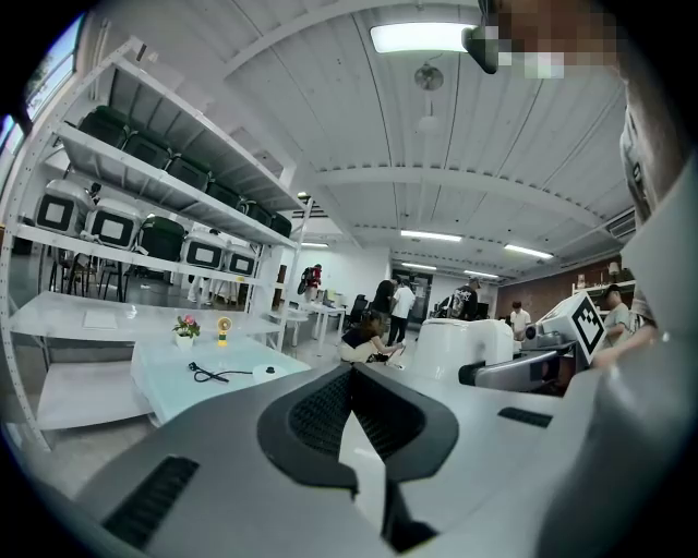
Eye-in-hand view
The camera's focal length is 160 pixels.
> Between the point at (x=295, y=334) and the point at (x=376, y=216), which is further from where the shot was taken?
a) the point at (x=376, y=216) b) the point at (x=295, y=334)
a
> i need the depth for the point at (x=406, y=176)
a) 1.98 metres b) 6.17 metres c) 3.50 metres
a
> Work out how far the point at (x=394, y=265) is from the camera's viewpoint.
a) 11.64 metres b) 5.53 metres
b
